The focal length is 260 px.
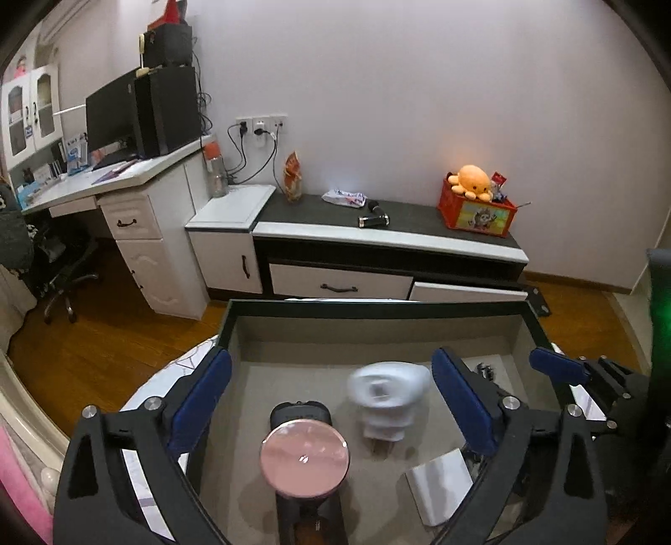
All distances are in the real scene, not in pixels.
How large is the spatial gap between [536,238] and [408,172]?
0.95m

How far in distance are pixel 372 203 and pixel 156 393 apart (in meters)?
1.07

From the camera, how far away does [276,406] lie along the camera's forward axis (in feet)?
0.58

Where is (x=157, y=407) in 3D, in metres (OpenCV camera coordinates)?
(-0.055, 0.042, 0.061)

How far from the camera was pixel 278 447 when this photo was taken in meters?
0.11

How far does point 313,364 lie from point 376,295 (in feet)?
2.99

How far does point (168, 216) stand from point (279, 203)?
499 millimetres

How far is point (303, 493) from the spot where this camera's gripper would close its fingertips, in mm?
80

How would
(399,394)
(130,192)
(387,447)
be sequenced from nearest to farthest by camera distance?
(399,394), (387,447), (130,192)

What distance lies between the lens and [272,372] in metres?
0.21

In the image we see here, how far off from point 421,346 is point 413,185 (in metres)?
1.09

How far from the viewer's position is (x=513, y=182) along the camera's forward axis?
40.78 inches

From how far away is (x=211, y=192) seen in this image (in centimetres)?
110.0

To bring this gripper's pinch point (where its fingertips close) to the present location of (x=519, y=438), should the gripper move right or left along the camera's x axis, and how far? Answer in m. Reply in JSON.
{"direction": "right", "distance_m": 0.055}

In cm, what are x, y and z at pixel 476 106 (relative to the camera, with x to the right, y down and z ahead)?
(66.0, -76.1, 83.6)

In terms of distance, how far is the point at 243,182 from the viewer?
119.9 cm

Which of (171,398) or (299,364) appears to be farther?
(299,364)

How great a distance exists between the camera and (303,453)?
107mm

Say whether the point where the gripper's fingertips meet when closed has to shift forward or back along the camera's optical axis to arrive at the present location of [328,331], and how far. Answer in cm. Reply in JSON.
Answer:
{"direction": "forward", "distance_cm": 8.6}

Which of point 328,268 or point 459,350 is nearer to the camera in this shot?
point 459,350

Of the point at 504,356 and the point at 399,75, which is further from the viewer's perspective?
the point at 399,75

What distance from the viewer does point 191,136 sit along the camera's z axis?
900 mm

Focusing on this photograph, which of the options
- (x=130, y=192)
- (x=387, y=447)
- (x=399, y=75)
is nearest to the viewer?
(x=387, y=447)

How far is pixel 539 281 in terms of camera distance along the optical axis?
138.5 centimetres

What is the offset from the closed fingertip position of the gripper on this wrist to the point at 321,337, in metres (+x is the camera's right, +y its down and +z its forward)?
(-0.007, 0.018, 0.089)

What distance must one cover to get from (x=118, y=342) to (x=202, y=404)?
54.14 inches

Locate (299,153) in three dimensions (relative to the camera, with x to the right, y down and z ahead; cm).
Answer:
(-13.9, -56.5, 109.1)
